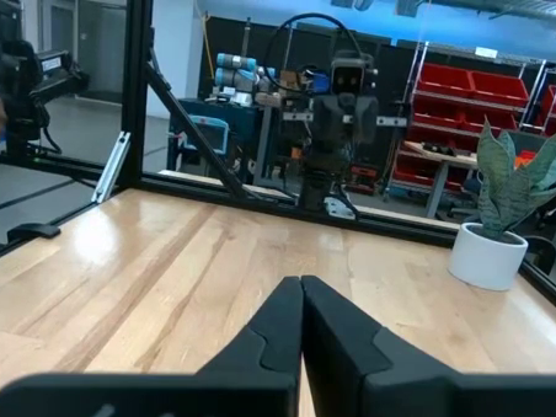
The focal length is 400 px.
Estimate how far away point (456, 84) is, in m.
3.722
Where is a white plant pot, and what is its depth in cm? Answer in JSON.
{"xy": [485, 260], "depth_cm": 56.7}
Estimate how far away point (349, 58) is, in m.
0.569
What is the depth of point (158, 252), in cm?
52.7
